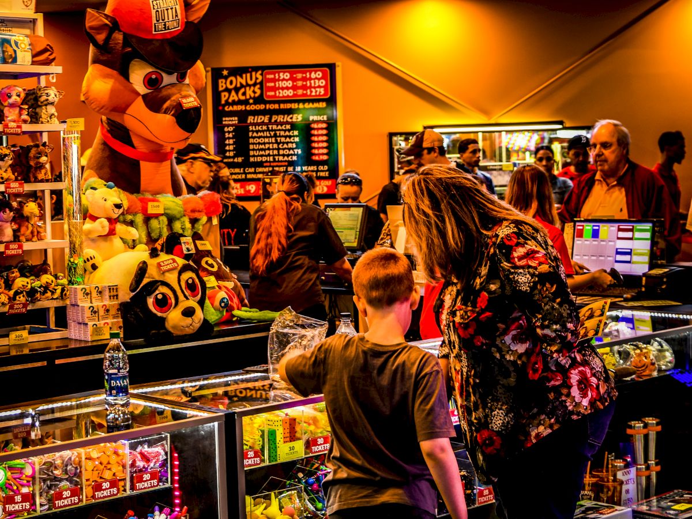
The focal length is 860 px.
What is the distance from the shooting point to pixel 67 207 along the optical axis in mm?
4082

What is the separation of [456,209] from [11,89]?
262 cm

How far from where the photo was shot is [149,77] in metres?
4.50

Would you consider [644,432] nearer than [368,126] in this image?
Yes

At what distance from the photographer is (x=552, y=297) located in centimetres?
219

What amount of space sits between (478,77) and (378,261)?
27.8 ft

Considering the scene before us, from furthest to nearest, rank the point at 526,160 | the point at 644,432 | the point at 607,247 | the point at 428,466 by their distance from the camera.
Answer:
1. the point at 526,160
2. the point at 607,247
3. the point at 644,432
4. the point at 428,466

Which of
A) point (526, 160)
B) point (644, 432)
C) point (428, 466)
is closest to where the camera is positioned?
point (428, 466)

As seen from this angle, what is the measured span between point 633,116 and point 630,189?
16.6 ft

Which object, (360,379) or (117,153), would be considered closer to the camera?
(360,379)

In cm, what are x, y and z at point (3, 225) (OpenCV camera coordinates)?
(-159, -16, 401)

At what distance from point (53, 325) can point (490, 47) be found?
7232 millimetres

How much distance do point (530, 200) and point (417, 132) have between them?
652 cm

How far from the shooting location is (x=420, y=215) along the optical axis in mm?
2291

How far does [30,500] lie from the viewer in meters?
2.22

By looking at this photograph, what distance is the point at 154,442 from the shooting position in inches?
95.9

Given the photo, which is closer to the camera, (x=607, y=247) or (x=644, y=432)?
(x=644, y=432)

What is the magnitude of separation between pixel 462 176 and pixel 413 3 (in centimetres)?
856

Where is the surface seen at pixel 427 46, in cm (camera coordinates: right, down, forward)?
(98, -257, 1038)

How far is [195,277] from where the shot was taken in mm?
4203

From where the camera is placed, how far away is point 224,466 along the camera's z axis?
2.43 meters

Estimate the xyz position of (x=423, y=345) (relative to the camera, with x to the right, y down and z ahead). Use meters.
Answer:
(0.29, 0.32, 3.20)

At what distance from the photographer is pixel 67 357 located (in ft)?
12.4
